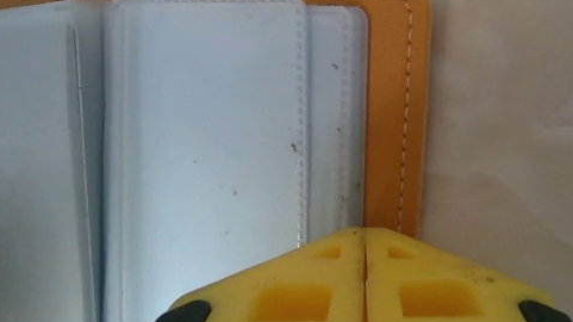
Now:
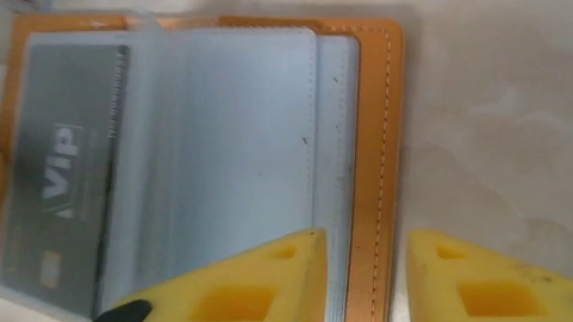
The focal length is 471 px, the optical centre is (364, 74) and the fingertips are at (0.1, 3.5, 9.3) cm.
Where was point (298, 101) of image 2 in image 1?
[283, 96]
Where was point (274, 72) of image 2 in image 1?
[249, 56]
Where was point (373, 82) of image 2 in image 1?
[388, 70]
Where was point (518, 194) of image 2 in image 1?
out of view
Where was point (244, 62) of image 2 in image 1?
[207, 42]
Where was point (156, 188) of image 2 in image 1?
[110, 217]
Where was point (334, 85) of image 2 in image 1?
[332, 73]
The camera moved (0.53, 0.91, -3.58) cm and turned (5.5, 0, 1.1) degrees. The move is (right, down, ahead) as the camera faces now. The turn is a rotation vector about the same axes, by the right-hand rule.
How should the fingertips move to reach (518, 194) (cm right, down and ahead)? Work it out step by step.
In image 1: out of view, so can't triangulate
Estimated depth ~ 11.4 cm
Right of the camera = (x - centre x) * depth / focal length = (518 - 364) * 11.4 / 471 = 3.7 cm
Down from the camera = (y - centre y) * depth / focal length = (194 - 74) * 11.4 / 471 = 2.9 cm
From the fingertips = (right, down, depth) - fingertips = (3.7, 2.9, 11.4) - (0.1, 3.5, 9.3) = (3.6, -0.6, 2.1) cm
Between the fingers? no
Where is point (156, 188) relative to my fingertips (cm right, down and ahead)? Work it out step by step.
In image 1: (110, 217)
Lens distortion: small
Without the rotation = (110, 217) rotated by (-5.5, 0, -1.1) degrees = (104, 273)
Shift in y = 273 - 188 = 85 px
Pixels from centre = 273 - 74 = 199 px
Depth = (focal length * move down - pixels from centre * move ahead) / shift = (471 * 0.91 - 199 * (-3.58)) / 85 = (428.61 - (-712.42)) / 85 = 1141.03 / 85 = 13.4 cm
Right of the camera = (x - centre x) * depth / focal length = (156 - 364) * 13.4 / 471 = -5.9 cm
Down from the camera = (y - centre y) * depth / focal length = (188 - 74) * 13.4 / 471 = 3.2 cm
From the fingertips = (right, down, depth) - fingertips = (-5.9, 3.2, 13.4) - (0.1, 3.5, 9.3) = (-6.0, -0.3, 4.1) cm
Between the fingers? no
